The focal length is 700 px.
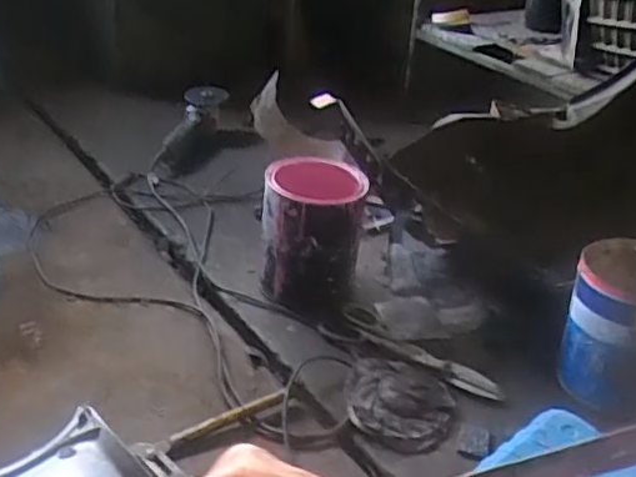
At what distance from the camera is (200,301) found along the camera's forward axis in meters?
1.107

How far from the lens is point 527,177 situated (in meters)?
1.305

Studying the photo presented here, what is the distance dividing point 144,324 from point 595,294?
2.055ft

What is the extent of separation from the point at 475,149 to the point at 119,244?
660 mm

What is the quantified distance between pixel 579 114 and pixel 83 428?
1.029m

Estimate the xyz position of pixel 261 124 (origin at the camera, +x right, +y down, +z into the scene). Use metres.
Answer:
(-0.107, -0.217, 1.329)

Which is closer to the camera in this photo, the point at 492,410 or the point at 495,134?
the point at 492,410

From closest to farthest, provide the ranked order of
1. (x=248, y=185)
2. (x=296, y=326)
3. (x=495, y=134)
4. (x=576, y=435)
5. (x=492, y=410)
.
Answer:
(x=576, y=435) → (x=492, y=410) → (x=296, y=326) → (x=495, y=134) → (x=248, y=185)

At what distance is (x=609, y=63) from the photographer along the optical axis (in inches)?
51.61

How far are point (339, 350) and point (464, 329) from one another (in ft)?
0.690

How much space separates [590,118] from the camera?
120.2cm

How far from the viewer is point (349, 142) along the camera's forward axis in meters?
1.025

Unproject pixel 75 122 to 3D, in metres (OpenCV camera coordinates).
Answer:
(-0.569, -0.271, 1.648)

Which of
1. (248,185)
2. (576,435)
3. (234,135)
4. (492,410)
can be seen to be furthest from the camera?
(234,135)

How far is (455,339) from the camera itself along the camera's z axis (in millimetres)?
1056

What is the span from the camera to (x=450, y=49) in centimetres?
159.1

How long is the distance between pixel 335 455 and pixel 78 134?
106.3cm

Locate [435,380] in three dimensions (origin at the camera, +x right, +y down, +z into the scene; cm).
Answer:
(16.3, 19.7, 96.8)

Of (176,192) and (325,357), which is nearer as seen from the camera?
(325,357)

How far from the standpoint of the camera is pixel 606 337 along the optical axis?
901 millimetres

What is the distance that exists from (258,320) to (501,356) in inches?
14.53

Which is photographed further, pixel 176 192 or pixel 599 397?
pixel 176 192

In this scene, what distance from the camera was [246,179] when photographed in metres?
1.349
